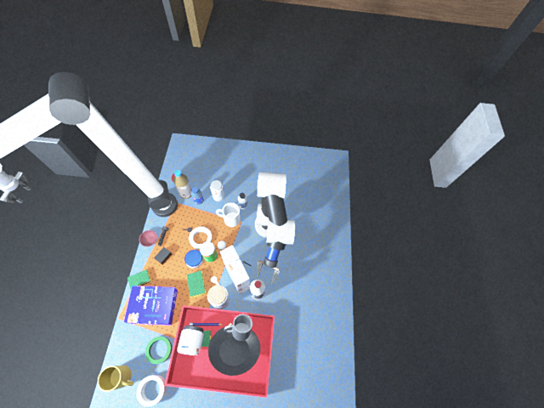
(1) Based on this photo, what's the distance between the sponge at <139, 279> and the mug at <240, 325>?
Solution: 1.7 ft
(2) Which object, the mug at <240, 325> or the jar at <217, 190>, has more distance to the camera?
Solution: The jar
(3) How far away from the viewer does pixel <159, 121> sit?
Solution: 8.6 ft
